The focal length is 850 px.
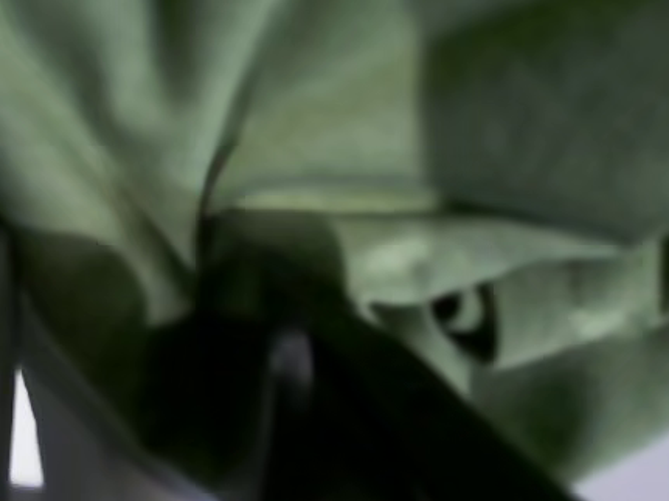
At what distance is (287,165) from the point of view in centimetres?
10.9

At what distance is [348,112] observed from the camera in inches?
4.32

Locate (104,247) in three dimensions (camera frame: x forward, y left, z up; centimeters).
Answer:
(10.4, 2.8, 0.1)

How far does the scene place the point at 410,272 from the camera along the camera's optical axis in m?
0.110

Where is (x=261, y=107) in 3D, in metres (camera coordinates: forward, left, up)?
(0.109, 0.009, 0.018)

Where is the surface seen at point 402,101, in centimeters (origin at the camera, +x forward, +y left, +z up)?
(11.0, -0.7, 1.8)

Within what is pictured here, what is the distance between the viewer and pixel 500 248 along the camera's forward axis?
113mm

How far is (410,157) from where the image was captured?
110mm

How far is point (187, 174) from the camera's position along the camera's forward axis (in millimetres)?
107

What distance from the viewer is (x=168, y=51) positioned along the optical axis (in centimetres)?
10.3

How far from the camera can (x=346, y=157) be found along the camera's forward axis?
110mm

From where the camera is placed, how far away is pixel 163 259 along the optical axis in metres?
0.108
